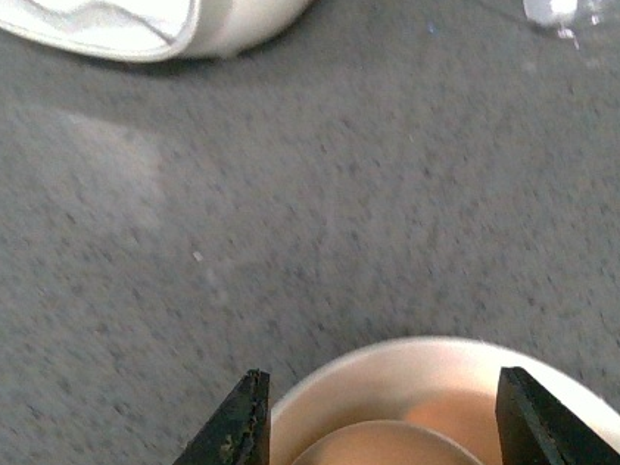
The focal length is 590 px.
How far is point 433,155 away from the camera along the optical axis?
29.0 cm

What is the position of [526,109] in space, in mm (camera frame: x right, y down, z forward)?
(116, -66, 314)

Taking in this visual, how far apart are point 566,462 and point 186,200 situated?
218 mm

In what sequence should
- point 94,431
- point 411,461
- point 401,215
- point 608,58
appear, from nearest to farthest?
point 411,461, point 94,431, point 401,215, point 608,58

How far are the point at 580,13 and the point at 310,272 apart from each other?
24.1 cm

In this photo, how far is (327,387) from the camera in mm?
159

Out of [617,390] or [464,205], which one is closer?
[617,390]

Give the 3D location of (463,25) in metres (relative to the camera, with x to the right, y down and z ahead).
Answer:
(0.095, -0.128, 0.366)

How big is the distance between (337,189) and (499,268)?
0.266 feet

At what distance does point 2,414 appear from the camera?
202 mm

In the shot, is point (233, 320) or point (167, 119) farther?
point (167, 119)

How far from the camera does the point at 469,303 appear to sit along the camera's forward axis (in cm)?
23.3

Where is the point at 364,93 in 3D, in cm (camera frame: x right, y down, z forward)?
(3.0, -7.5, 32.0)

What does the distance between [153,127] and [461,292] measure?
17.1 centimetres

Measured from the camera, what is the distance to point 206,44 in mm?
298

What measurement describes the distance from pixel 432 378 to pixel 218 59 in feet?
0.778

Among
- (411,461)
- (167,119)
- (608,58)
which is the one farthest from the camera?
(608,58)

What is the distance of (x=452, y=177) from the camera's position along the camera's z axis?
0.919 ft

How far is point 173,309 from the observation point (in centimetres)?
23.0

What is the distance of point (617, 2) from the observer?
13.49 inches

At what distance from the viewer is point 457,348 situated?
166 mm

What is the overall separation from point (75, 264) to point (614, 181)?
250mm

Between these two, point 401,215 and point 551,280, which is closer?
point 551,280
